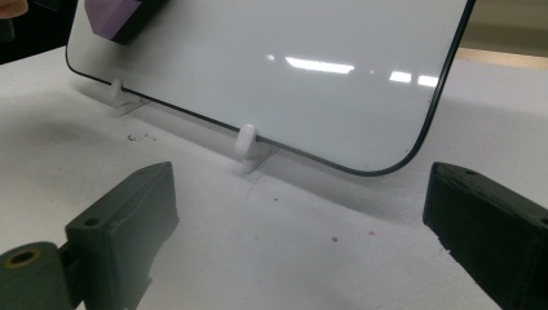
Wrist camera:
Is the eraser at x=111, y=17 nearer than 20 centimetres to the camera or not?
no
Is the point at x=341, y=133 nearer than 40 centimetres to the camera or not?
yes
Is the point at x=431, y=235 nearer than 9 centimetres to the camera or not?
no
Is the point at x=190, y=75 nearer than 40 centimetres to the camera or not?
yes
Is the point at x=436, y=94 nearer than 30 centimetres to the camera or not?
yes
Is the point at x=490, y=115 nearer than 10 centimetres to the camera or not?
no
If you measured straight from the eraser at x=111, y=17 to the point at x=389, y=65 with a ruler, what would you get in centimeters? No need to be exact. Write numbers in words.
twenty-three centimetres
